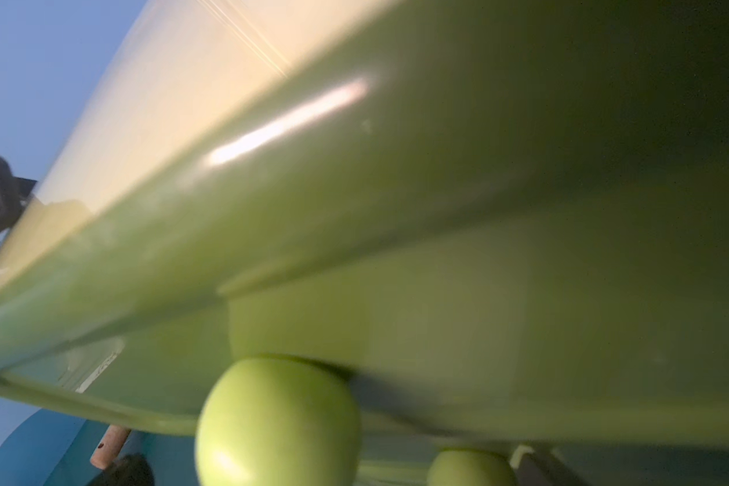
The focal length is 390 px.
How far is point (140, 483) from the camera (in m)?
0.094
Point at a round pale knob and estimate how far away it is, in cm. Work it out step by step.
Position in the image: (278, 431)
Opposite edges: (196, 437), (356, 464)
Size in the image = √((356 − 196)² + (464 − 437)²) = 162 px
Physical size ≈ 2.3 cm
Depth = focal length × physical size ÷ size in the image = 390 × 2.3 ÷ 162 = 5.5 cm
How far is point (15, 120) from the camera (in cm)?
46.6
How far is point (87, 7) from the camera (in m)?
0.468
